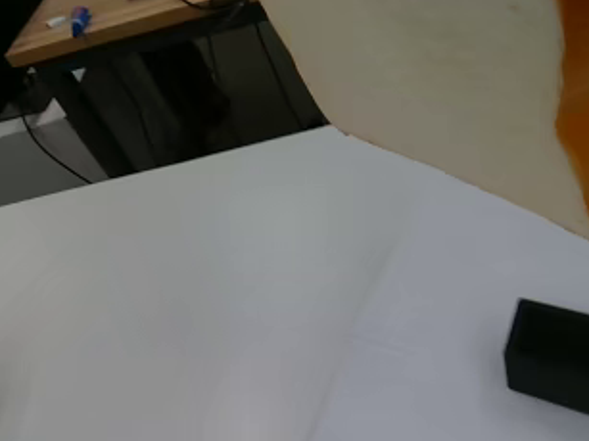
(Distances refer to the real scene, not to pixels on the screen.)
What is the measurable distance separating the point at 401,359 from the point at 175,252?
244mm

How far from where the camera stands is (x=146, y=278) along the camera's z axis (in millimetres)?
543

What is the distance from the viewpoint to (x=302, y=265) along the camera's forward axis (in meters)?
0.50

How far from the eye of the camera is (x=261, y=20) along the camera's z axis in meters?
1.13

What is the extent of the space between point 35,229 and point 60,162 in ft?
3.00

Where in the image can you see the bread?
[436, 96]

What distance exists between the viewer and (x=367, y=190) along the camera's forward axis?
1.751 ft

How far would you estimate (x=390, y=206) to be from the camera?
51.4 centimetres

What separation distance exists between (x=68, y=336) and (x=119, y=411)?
103 millimetres

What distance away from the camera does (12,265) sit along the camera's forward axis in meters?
0.61

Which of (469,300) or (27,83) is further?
(27,83)

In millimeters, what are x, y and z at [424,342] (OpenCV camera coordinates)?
(94, 88, 420)

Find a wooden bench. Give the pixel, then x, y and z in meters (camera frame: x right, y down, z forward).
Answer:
(119, 23), at (-0.339, -0.383, 1.141)

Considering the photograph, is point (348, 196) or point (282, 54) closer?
point (348, 196)

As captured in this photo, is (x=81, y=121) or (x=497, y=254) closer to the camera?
(x=497, y=254)

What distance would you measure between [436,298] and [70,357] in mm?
315

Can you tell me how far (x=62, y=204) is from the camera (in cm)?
65.5

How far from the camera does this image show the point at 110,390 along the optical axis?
1.556ft

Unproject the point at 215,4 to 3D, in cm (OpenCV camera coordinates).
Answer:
(-14.8, -40.9, 110.7)
